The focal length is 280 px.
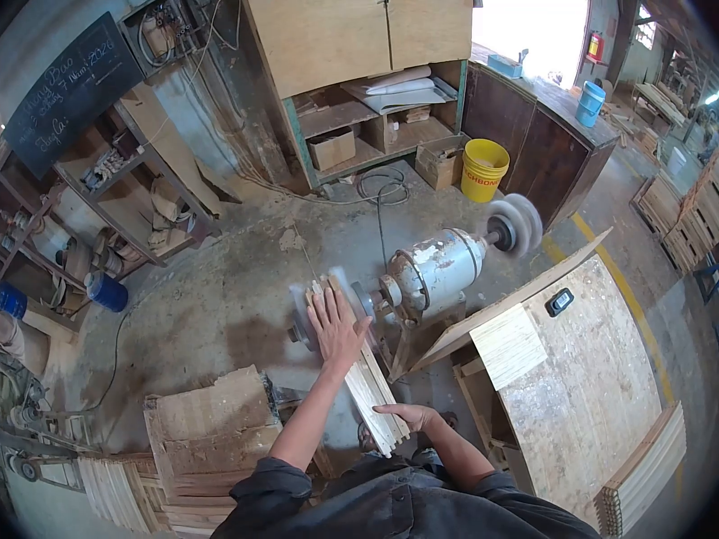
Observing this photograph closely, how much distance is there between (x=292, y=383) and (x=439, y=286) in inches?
41.94

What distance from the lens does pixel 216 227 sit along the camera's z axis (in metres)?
1.820

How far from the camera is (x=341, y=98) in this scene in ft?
5.248

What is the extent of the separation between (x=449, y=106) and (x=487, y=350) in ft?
6.096

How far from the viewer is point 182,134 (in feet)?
5.272

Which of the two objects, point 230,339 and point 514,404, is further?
point 230,339

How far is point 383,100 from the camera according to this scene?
59.19 inches

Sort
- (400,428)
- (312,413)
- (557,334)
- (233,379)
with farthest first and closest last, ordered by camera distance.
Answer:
(233,379), (557,334), (400,428), (312,413)

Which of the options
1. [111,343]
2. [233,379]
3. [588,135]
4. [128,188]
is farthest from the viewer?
[111,343]

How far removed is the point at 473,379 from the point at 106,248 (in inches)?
108.34

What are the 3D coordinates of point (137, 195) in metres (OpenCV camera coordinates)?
(-1.627, -0.536, 1.494)

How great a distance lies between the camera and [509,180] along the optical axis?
67.20 inches

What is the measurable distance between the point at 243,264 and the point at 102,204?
43.49 inches

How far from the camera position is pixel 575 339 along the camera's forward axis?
0.607 m

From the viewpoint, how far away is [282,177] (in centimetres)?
207.0

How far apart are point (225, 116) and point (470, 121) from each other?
1.824 m

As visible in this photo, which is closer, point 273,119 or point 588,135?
point 588,135

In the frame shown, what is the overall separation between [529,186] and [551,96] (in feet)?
2.141

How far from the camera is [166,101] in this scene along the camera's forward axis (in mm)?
1346

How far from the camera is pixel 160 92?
126.4 cm

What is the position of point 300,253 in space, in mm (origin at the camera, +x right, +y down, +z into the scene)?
(-387, -102, 1799)

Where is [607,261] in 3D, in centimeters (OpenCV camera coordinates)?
(213.8, -5.2, 164.8)

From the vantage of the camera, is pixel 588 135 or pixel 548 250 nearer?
pixel 588 135
